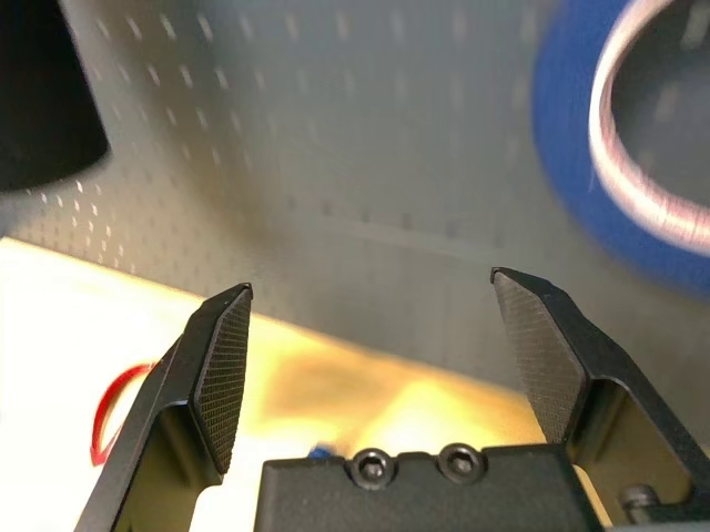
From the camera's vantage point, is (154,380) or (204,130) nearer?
(154,380)

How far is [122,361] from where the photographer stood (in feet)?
1.122

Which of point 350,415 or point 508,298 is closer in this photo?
point 508,298

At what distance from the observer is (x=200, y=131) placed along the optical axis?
0.236 meters

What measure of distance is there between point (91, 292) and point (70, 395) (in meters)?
0.109

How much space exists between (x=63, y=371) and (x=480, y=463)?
37.3cm

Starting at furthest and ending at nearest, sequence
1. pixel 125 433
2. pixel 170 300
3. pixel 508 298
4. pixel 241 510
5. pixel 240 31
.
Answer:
1. pixel 170 300
2. pixel 241 510
3. pixel 240 31
4. pixel 508 298
5. pixel 125 433

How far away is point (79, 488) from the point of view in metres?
0.278

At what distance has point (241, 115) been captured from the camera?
0.216m

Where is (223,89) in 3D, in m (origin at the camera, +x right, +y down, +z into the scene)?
(-0.061, -0.085, 0.209)

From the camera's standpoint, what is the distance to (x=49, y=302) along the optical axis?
39.7cm

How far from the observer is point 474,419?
0.304m

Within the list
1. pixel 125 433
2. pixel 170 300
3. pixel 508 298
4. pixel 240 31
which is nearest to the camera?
pixel 125 433

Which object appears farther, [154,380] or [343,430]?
[343,430]

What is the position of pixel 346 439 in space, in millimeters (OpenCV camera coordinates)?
(-2, 119, 300)

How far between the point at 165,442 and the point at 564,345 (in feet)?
0.265

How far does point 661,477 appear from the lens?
0.069 metres

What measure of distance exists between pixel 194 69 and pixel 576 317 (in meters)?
0.198

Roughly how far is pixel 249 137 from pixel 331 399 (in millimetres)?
193

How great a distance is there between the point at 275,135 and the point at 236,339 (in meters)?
0.133

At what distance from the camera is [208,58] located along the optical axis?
200 millimetres

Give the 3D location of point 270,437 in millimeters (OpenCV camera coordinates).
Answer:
(-56, 120, 305)

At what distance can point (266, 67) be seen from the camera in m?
0.190
